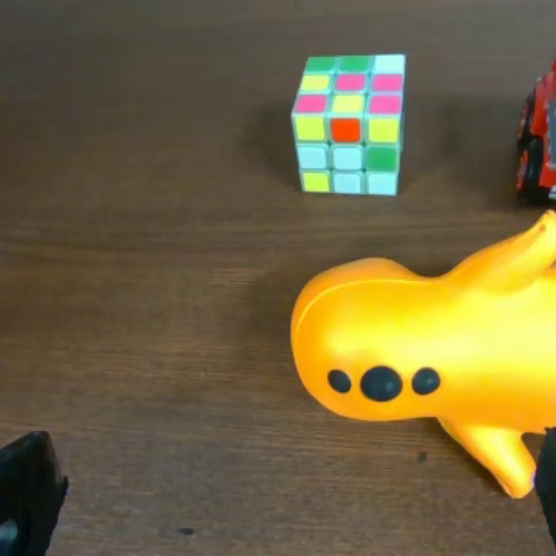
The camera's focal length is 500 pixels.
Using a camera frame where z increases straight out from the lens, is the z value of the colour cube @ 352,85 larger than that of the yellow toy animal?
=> Yes
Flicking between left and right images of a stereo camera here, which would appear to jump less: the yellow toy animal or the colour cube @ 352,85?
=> The colour cube
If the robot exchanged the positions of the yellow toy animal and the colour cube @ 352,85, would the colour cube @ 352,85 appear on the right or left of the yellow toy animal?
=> Right
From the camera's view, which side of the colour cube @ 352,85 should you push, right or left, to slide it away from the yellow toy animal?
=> Right
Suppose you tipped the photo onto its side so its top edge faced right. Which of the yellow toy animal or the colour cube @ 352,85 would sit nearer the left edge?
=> The yellow toy animal
